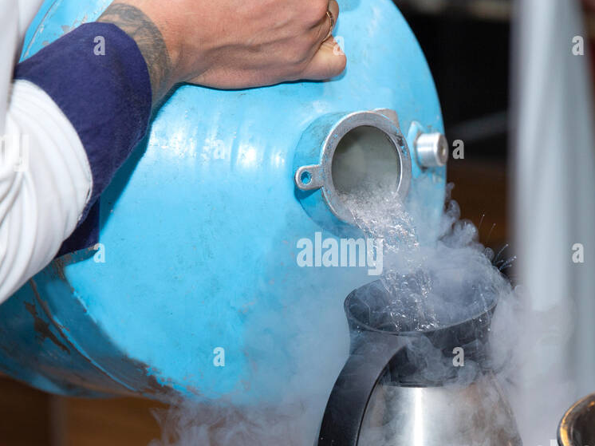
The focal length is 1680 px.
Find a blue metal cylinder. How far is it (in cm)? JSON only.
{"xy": [214, 211], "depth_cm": 119.4}
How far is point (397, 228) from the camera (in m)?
1.205
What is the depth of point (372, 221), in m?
1.209
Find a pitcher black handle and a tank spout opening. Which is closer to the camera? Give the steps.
Pitcher black handle: pixel (346, 441), depth: about 105.9 cm
Tank spout opening: pixel (359, 162), depth: about 128.3 cm
Depths: 105.9 < 128.3
Closer: pitcher black handle
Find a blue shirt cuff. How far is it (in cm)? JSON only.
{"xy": [96, 103], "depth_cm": 108.8}
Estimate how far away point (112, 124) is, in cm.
109.4
